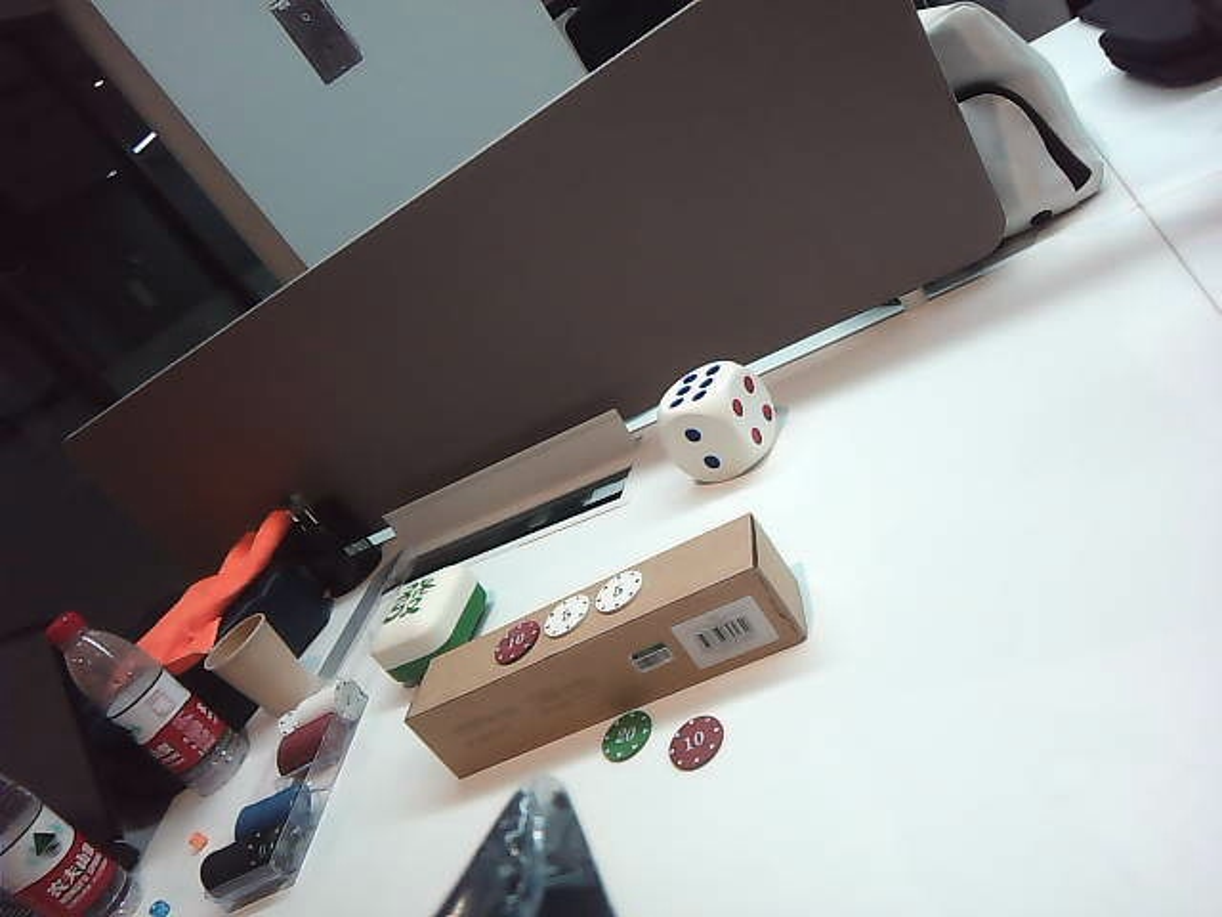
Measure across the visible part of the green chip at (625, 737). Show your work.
Physical size ≈ 3.9 cm
Edges: (606, 757), (648, 715)
Apparent size = √((648 - 606)² + (757 - 715)²) = 59 px
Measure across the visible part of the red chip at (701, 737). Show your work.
Physical size ≈ 3.9 cm
Edges: (674, 765), (719, 720)
Apparent size = √((719 - 674)² + (765 - 720)²) = 64 px
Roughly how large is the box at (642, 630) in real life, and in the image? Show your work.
Physical size ≈ 29.9 cm
Edges: (408, 725), (789, 572)
Apparent size = √((789 - 408)² + (725 - 572)²) = 411 px
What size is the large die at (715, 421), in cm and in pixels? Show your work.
Physical size ≈ 10.6 cm
Edges: (665, 447), (769, 395)
Apparent size = √((769 - 665)² + (447 - 395)²) = 116 px
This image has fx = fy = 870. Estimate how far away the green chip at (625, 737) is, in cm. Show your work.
Distance = focal length · physical size / apparent size = 870 · 3.9 / 59 = 57.5 cm
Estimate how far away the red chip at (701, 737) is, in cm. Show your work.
Distance = focal length · physical size / apparent size = 870 · 3.9 / 64 = 53.0 cm
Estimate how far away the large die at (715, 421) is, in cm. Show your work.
Distance = focal length · physical size / apparent size = 870 · 10.6 / 116 = 79.5 cm
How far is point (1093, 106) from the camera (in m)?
0.973
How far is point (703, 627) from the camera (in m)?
0.564
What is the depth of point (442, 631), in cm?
78.2
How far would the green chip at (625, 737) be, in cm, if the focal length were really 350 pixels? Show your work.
Distance = focal length · physical size / apparent size = 350 · 3.9 / 59 = 23.1 cm
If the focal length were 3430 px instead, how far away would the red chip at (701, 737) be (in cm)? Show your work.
Distance = focal length · physical size / apparent size = 3430 · 3.9 / 64 = 209.0 cm
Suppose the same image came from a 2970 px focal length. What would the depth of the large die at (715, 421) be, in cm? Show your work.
Distance = focal length · physical size / apparent size = 2970 · 10.6 / 116 = 271.4 cm
